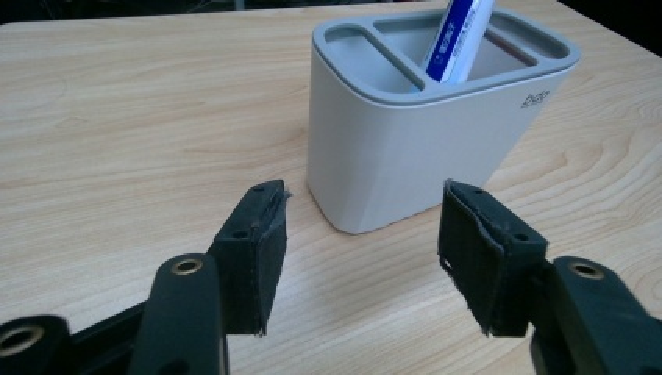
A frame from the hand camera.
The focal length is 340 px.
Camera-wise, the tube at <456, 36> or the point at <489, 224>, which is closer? the point at <489, 224>
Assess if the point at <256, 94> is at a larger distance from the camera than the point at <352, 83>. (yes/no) yes
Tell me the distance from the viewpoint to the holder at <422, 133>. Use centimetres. 16.5 centimeters
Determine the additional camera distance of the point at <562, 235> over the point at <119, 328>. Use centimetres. 19.1 centimeters
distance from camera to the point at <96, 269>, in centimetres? 19.4 centimeters
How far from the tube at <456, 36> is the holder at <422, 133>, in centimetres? 5.9 centimeters
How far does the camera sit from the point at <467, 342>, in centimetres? 19.2 centimeters
